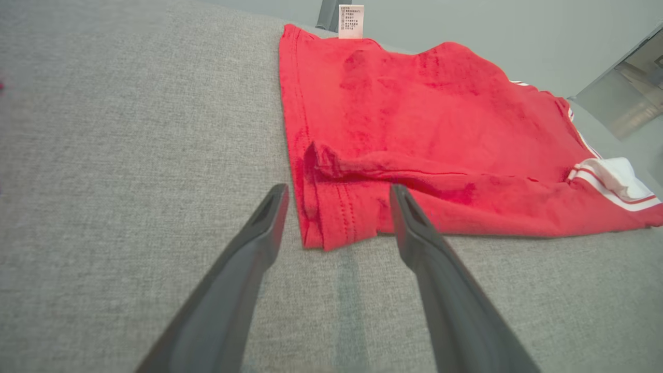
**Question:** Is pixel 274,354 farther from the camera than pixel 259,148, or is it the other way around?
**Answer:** pixel 259,148

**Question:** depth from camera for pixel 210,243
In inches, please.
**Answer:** 4.9

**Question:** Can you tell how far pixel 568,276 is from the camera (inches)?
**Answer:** 7.4

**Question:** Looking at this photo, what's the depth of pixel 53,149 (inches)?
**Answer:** 5.0

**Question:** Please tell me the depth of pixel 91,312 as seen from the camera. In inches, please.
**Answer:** 3.9

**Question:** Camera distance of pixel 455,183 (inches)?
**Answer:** 7.1

